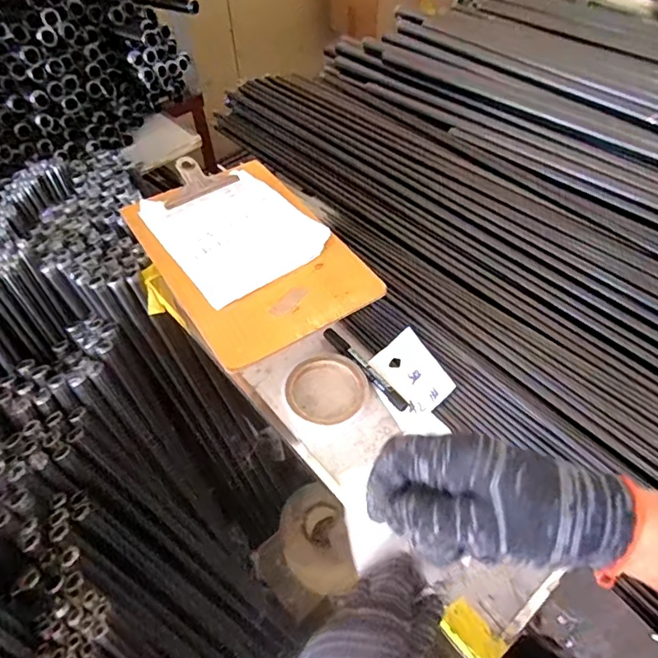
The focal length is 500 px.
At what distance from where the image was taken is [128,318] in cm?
70.5

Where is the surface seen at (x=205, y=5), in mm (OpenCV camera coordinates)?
(-457, -1201, 1870)

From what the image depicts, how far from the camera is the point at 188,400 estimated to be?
0.84m

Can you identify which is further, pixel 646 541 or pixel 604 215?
pixel 604 215

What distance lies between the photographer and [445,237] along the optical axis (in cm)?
71.1

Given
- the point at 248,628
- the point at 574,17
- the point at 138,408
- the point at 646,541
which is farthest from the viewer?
the point at 574,17

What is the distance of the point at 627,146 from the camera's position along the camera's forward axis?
2.539 ft

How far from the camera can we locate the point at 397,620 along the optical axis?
0.29 m

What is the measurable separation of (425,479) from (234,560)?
731 mm

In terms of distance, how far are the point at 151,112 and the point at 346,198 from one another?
431 mm

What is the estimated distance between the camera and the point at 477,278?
675 mm

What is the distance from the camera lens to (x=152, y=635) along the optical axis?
0.60 m

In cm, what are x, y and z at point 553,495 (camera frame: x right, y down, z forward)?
(11.8, 8.7, 26.4)

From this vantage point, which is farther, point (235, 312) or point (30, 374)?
point (30, 374)

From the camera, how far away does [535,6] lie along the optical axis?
1.08 m

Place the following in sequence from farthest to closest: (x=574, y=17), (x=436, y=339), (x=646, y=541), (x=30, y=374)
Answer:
(x=574, y=17), (x=30, y=374), (x=436, y=339), (x=646, y=541)

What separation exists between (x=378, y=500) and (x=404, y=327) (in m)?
0.34

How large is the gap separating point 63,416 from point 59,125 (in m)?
0.46

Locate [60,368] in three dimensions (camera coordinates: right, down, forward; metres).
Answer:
(-0.373, 0.054, 0.700)

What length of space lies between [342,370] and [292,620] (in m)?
0.63

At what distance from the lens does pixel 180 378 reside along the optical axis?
812mm

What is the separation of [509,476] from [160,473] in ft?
2.07

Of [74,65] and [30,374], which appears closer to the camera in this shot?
[30,374]
